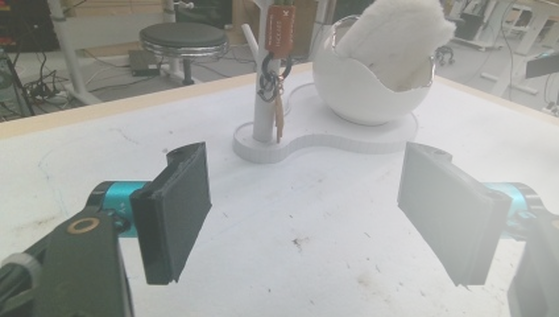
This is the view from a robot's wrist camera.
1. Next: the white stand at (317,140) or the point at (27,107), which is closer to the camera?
The white stand at (317,140).
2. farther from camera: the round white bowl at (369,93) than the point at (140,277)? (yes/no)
Yes.
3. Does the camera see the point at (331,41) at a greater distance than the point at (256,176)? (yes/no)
Yes.
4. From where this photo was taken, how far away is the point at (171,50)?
~0.959 m.
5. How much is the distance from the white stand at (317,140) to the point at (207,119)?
~0.128 m.
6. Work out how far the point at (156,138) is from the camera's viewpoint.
~0.289 m.
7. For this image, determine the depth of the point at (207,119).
~0.330 m.
